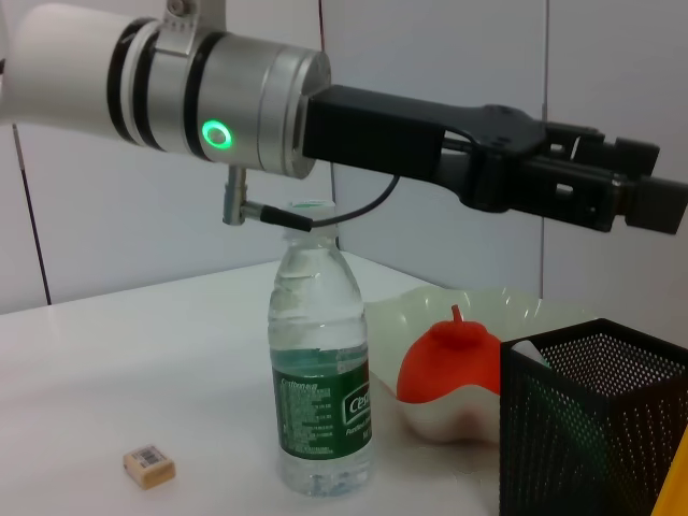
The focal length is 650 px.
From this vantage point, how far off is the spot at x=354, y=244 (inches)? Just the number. 38
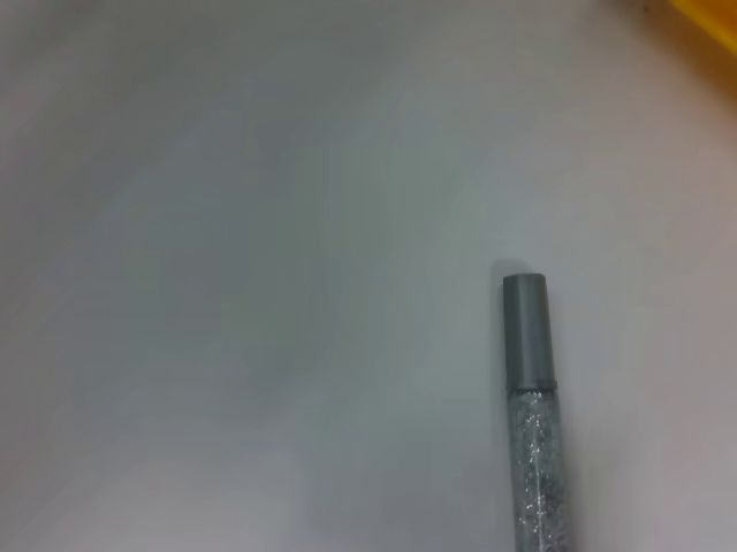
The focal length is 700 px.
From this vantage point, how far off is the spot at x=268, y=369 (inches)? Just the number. 8
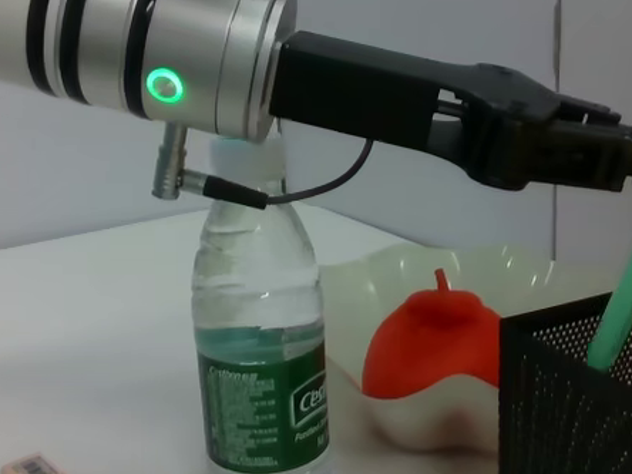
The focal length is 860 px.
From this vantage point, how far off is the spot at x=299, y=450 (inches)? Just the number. 15
